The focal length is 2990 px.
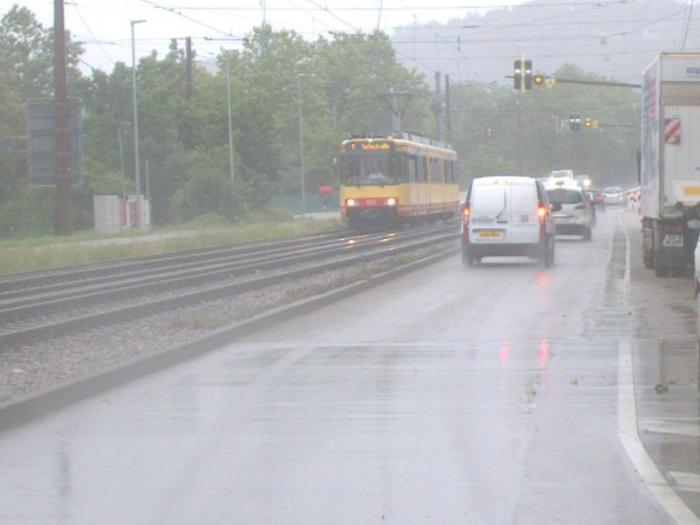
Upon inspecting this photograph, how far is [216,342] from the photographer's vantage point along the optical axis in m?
27.8

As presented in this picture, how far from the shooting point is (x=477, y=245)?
58.8m

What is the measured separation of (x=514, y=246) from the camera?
59.1 m

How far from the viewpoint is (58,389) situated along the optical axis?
811 inches

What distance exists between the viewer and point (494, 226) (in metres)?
58.7

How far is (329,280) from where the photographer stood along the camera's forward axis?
4112 centimetres

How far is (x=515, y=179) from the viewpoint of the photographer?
193ft

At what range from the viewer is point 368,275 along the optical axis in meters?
44.6

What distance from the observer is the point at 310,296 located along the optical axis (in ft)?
117

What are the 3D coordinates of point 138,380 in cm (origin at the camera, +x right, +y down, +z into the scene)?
(-162, 90, 2298)

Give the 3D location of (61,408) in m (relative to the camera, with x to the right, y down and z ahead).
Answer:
(-1.91, 0.97, 19.95)

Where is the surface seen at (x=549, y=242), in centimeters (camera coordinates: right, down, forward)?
(393, -41, 5881)

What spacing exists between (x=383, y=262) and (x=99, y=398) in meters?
26.5
